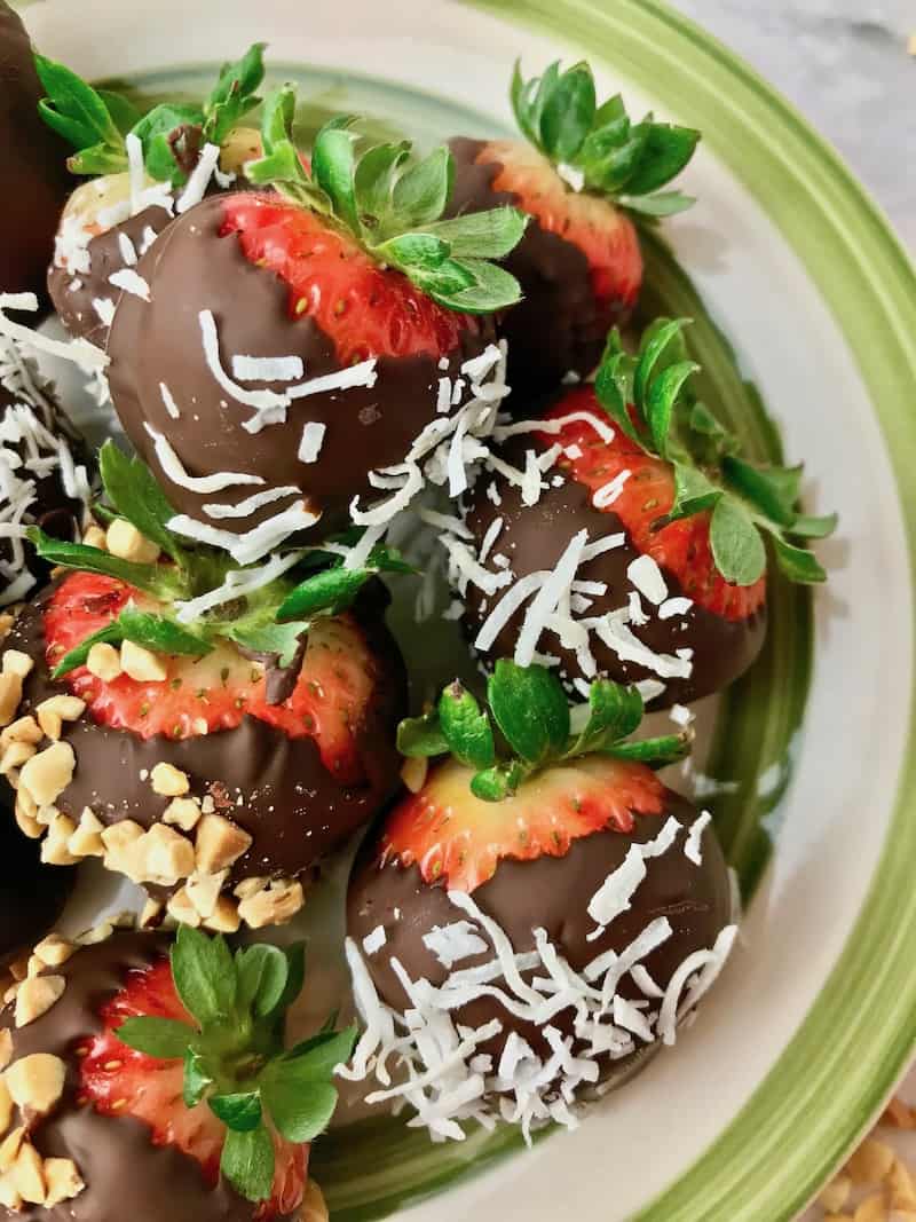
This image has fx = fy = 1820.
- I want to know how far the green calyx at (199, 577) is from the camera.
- Roughly 184 mm.
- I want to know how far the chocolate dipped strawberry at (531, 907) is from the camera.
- Roughly 178 mm.
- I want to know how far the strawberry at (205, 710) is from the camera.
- Roughly 179 mm.
